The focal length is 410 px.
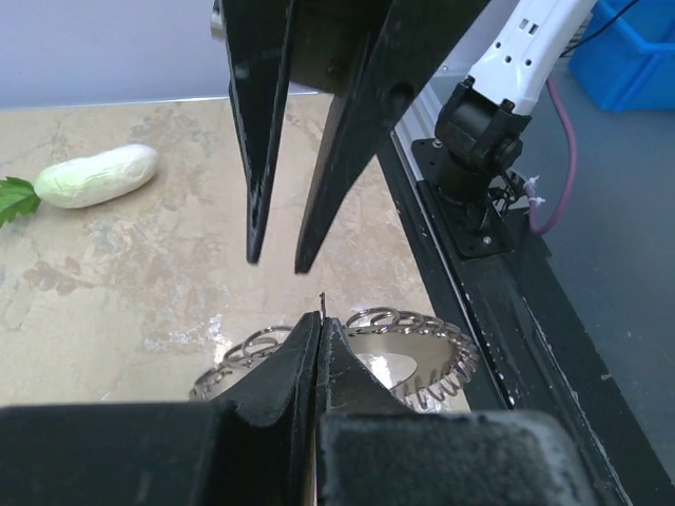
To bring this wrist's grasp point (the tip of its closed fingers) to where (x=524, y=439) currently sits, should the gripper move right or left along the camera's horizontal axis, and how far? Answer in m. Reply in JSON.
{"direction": "right", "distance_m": 0.023}

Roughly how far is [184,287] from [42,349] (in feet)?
0.45

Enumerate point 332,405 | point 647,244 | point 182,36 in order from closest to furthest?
point 332,405, point 647,244, point 182,36

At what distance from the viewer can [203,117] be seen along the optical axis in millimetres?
584

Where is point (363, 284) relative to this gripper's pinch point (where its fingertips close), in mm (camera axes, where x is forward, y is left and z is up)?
(303, -29, -6)

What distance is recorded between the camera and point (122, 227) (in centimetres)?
46.4

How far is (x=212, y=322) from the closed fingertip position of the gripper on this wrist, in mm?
292

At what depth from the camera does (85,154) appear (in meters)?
0.52

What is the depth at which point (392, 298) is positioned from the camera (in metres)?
0.44

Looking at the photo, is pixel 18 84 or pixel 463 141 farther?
pixel 18 84

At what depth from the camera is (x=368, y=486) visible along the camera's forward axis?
3.0cm

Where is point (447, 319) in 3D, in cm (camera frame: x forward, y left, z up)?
(43.6, -11.0, -6.7)

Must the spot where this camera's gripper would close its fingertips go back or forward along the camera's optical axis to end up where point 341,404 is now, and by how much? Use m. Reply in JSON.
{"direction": "back", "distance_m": 0.074}

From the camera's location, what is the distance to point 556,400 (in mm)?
391

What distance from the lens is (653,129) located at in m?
0.65

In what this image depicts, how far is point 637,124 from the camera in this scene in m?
0.65

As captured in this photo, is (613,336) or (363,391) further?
(613,336)

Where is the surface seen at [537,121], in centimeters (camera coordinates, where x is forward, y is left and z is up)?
(63.4, -30.0, 20.9)

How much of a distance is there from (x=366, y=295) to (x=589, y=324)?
241mm

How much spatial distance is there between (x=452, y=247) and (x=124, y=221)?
38.1 centimetres

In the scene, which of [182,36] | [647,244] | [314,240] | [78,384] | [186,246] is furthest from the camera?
[182,36]

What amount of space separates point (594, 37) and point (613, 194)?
0.906 ft

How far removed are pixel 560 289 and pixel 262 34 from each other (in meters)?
0.45

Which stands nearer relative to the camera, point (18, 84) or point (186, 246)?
point (186, 246)

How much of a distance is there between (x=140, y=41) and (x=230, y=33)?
1.918ft

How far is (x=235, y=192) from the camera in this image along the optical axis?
509mm

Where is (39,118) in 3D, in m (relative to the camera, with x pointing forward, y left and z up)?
(0.554, 0.415, 0.188)
